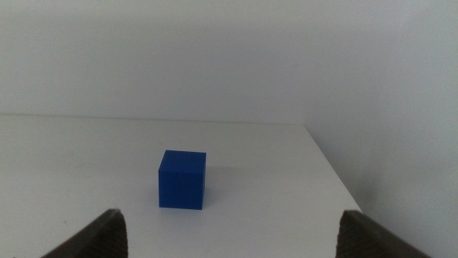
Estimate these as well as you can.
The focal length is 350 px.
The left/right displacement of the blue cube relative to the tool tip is 1.8 inches left.
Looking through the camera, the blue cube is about 15.7 inches away.
